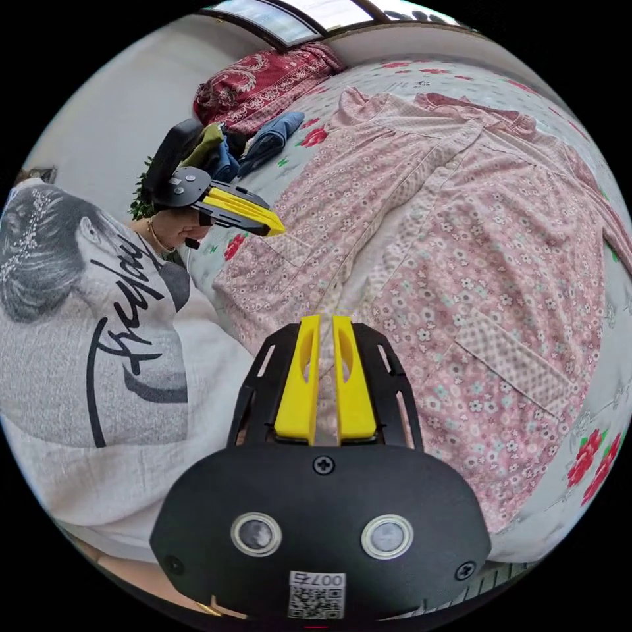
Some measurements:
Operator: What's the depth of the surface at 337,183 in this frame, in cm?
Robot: About 23.0cm
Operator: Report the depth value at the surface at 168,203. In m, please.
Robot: About 0.123m
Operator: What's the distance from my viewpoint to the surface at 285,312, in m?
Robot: About 0.224m
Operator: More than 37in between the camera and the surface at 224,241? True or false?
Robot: False
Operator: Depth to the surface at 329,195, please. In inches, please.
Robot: About 9.1in
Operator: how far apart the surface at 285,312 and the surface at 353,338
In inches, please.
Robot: About 5.6in
